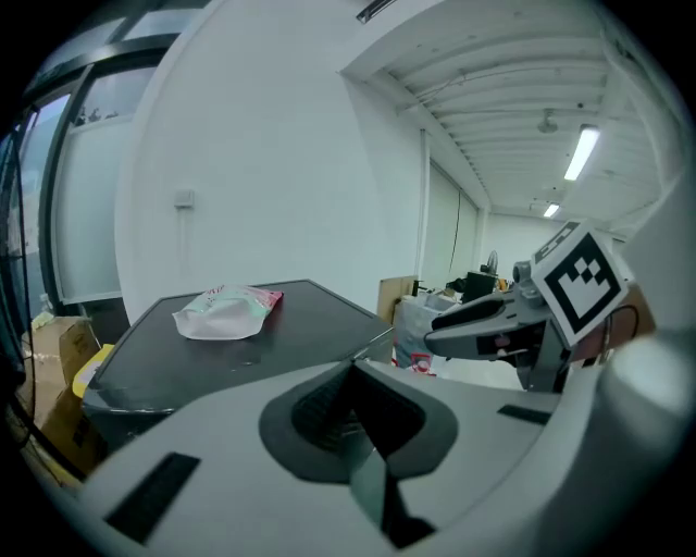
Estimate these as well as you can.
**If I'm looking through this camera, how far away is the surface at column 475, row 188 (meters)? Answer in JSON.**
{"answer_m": 2.68}

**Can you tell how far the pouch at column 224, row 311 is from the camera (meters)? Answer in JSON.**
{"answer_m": 0.25}

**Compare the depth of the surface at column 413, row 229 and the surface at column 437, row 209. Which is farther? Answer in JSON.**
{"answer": "surface at column 437, row 209"}

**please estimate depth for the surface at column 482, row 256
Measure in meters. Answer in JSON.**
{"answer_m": 3.81}

